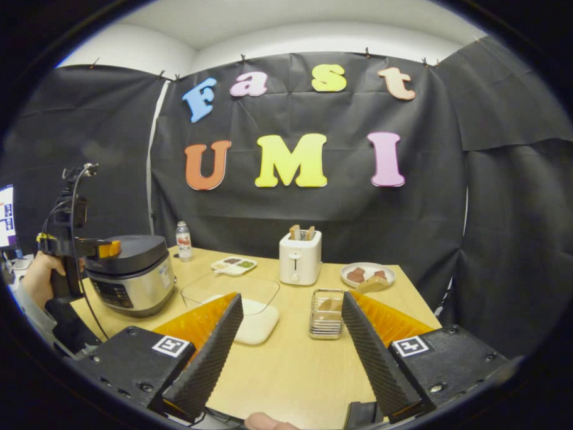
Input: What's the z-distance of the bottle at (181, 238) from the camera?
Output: Approximately 30.5 inches.
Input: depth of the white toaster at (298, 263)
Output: 24.2 inches or so.
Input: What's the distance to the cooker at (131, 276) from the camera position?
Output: Looks like 13.1 inches.
